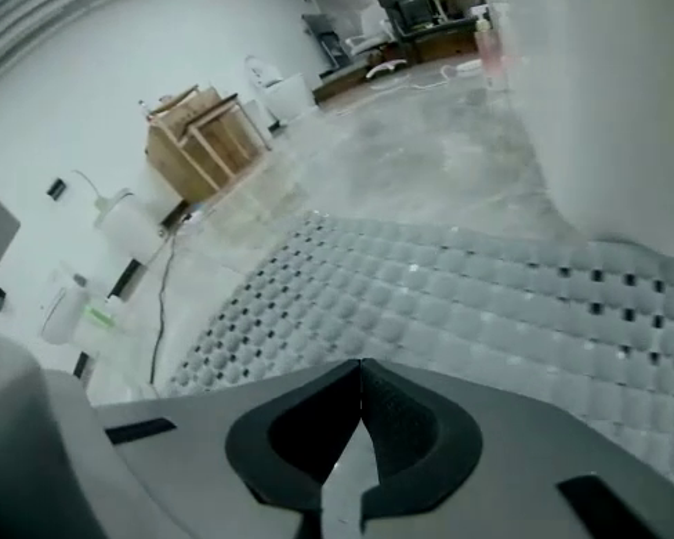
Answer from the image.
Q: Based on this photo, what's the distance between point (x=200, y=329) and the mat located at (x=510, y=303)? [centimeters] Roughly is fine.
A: I get 44 centimeters.
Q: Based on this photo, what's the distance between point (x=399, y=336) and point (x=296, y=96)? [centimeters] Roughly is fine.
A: I get 281 centimeters.
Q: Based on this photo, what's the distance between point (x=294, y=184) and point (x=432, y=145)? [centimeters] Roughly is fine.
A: I get 37 centimeters.
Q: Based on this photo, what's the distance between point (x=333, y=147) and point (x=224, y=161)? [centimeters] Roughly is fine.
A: I get 127 centimeters.
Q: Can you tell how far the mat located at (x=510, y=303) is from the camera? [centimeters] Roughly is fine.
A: About 14 centimeters.
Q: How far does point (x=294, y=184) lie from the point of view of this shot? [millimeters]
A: It's about 550 millimeters away.
